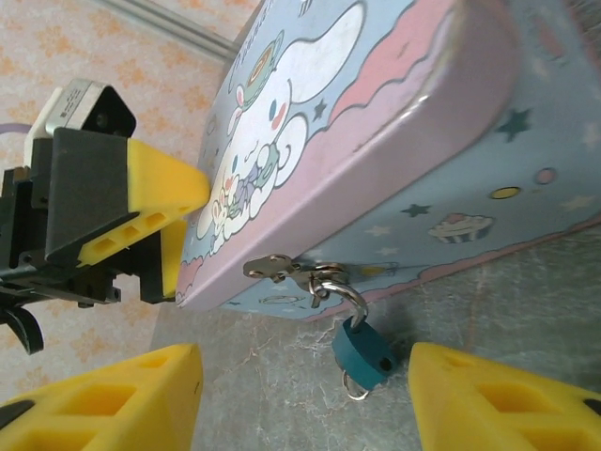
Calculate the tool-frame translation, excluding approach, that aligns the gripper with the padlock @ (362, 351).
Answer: right 2.1cm and down 2.9cm
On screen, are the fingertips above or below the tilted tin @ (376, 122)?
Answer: below
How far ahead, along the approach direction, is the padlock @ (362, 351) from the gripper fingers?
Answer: 3.1cm
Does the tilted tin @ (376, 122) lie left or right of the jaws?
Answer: right
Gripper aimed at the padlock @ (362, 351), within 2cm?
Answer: no
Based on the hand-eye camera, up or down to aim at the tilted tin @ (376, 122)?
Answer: up
